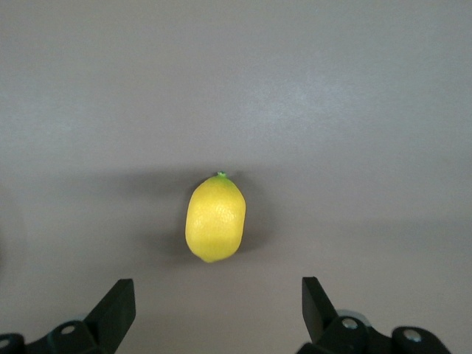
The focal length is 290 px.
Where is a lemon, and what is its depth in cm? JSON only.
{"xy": [217, 206], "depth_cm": 26.7}
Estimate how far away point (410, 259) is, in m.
0.315
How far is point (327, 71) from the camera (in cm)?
29.2
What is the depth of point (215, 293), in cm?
33.1
